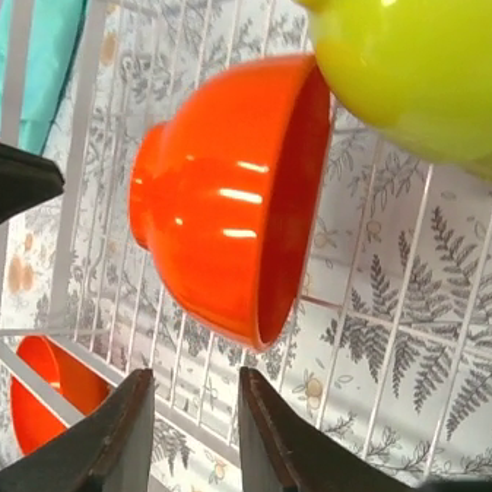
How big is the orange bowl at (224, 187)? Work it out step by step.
Real span ≈ 8.7 cm
Opposite edges: (198, 318), (249, 63)
Span in the image = √((249 − 198)² + (318 − 63)²) = 260 px
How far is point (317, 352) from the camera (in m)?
0.310
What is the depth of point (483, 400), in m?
0.239
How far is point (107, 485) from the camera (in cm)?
7.7
